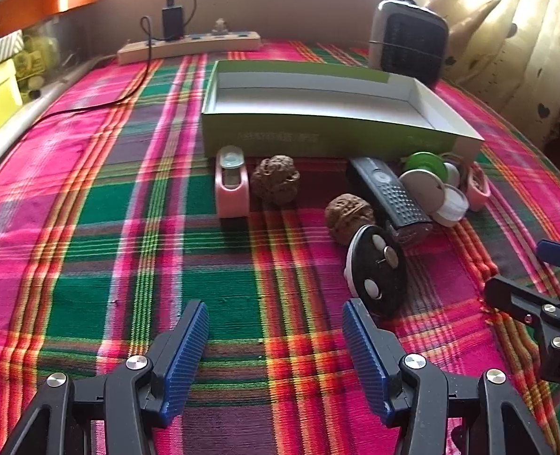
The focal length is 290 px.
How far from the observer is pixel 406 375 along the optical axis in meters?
0.070

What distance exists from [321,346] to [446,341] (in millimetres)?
66

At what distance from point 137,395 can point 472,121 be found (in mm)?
465

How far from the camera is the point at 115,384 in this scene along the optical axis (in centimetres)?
6.0

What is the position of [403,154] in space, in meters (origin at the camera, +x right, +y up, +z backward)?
(0.099, 0.058, -0.212)

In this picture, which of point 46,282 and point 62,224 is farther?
point 62,224

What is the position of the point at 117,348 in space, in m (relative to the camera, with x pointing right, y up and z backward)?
(-0.072, -0.054, -0.107)

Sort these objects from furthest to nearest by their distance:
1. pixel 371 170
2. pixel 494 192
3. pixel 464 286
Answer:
pixel 494 192 > pixel 371 170 > pixel 464 286

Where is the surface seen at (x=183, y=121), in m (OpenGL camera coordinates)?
(-0.087, 0.097, -0.242)

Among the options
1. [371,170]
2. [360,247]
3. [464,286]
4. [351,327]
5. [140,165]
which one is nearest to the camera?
[351,327]

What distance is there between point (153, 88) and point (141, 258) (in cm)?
25.6

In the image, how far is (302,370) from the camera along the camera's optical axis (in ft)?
0.361

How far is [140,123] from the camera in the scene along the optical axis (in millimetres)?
239

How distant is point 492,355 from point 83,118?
403 millimetres

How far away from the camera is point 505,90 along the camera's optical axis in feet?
1.874

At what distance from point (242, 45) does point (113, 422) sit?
1.717 feet

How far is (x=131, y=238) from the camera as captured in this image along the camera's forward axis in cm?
14.9

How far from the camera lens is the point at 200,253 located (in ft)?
0.482

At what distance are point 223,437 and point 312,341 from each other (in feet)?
0.186

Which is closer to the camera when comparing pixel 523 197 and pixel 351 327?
pixel 351 327

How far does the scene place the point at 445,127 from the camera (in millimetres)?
257

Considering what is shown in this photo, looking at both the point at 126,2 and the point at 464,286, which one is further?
the point at 126,2

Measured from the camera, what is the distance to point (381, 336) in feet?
0.285
